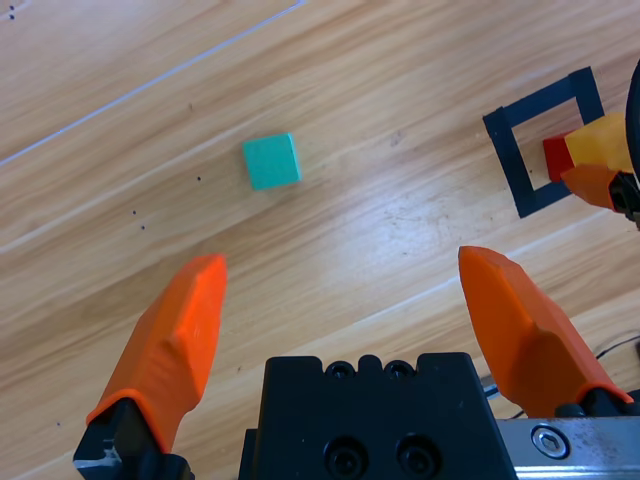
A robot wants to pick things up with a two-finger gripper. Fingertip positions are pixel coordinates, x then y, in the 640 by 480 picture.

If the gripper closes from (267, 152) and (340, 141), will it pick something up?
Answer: No

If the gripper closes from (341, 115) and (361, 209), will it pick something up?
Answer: No

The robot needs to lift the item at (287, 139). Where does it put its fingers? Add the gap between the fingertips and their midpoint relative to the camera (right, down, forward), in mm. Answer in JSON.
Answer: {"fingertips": [[241, 170], [309, 154]], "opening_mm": 62, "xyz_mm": [-38, -71, 346]}

